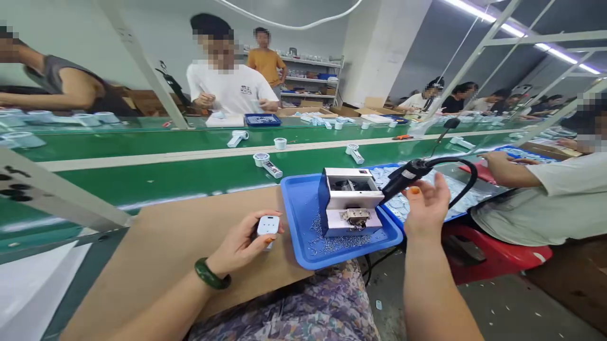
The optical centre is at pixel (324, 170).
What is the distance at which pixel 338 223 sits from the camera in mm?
325

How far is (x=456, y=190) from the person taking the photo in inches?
21.59

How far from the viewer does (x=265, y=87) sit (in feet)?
3.971

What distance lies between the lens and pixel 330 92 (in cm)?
357.9

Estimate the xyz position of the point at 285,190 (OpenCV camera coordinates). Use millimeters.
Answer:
(-119, 83, 459)

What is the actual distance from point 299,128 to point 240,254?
1042mm

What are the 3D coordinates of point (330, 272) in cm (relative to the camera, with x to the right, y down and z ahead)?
(1.8, 37.8, 42.0)

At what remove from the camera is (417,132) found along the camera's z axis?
3.656ft

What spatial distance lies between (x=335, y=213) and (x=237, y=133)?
738 mm

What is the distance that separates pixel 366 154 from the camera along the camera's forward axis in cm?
455.2

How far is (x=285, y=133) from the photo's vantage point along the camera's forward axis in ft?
3.507

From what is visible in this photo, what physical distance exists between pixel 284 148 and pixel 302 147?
91 mm

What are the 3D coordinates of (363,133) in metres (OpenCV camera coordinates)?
(0.333, -0.411, 1.271)

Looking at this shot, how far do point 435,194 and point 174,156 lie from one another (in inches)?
34.85

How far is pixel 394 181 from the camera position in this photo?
305mm

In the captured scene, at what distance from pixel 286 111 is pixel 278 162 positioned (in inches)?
44.16

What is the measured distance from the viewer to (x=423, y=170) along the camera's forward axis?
25.0 cm

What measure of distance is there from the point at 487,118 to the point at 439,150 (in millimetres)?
2052
